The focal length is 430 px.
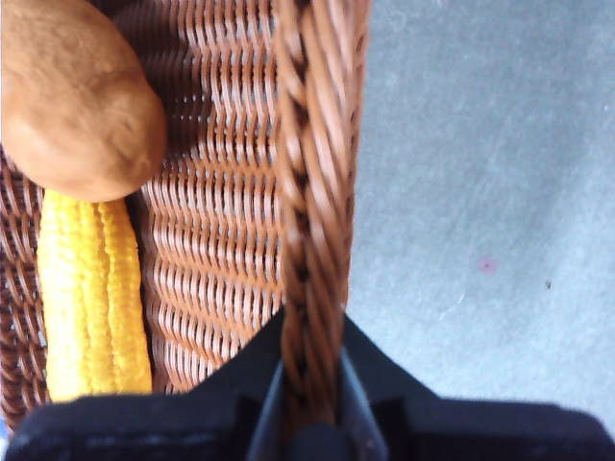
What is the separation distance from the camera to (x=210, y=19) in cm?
16.8

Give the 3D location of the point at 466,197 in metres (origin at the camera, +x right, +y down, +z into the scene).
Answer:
(0.100, -0.021, 0.286)

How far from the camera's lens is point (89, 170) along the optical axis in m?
0.155

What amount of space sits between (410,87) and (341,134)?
0.228 m

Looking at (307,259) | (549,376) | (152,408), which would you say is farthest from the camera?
(549,376)

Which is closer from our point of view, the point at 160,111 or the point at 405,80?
the point at 160,111

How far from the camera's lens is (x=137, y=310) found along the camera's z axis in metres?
0.204

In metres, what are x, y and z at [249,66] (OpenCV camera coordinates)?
(-0.024, -0.060, 0.160)

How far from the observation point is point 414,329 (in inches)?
11.82

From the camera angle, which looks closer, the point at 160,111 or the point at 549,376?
the point at 160,111

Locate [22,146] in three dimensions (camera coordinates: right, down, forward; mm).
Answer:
(-101, -29, 151)

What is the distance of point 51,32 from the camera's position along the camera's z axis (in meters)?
0.150

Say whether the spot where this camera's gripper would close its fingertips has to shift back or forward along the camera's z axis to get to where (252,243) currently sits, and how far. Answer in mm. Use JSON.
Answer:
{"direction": "forward", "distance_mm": 35}

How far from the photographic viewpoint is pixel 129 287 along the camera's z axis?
20.0 cm

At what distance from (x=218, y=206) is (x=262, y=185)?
1.00 inches

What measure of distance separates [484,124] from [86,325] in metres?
0.253

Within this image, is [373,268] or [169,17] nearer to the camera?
[169,17]

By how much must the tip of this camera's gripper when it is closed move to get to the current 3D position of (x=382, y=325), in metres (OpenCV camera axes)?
(0.048, 0.042, 0.173)

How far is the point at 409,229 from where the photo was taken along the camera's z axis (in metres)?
0.298

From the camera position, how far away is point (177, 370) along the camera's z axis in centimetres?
20.2

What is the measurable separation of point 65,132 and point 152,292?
0.087 metres

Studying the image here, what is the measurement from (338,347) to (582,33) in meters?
0.270

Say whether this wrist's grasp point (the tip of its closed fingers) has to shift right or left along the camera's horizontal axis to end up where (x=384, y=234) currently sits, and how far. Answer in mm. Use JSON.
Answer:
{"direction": "right", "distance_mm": 49}

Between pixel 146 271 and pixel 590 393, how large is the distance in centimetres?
27.1

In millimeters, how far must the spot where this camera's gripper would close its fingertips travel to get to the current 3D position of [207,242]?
70

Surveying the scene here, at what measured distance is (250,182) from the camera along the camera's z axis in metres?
0.166

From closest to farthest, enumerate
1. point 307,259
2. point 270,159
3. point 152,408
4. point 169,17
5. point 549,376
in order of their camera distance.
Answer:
point 152,408 → point 307,259 → point 270,159 → point 169,17 → point 549,376
